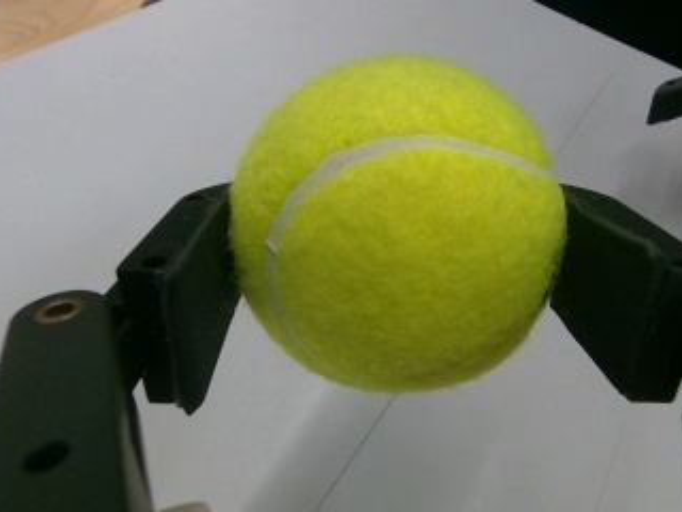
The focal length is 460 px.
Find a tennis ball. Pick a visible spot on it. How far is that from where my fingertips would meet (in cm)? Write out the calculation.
Where the fingertips would meet: at (382, 236), depth ≈ 10.8 cm
Tennis ball: at (397, 220), depth ≈ 7.7 cm
Forward = object depth - fingertip depth = 7.7 - 10.8 = -3.1 cm
Right of the fingertips ≈ 0.1 cm
Down from the fingertips ≈ -0.1 cm
Straight-line distance = sqrt(forward^2 + right^2 + down^2) = sqrt((-3.1)^2 + 0.1^2 + (-0.1)^2) = 3.1 cm
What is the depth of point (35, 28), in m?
0.334
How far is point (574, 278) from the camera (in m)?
0.099
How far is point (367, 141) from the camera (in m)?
0.079
